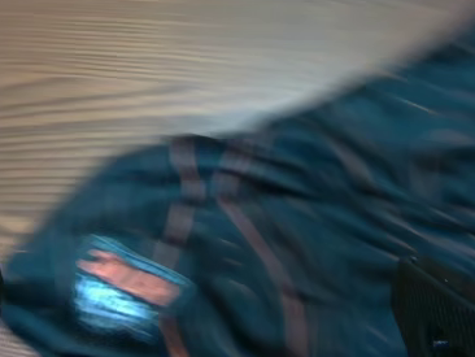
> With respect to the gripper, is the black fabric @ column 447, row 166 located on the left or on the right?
right
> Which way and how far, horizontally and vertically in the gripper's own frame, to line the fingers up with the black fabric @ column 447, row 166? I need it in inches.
right: 7.3 and down: 3.5
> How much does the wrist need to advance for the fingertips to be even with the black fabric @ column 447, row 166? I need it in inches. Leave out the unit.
7.8
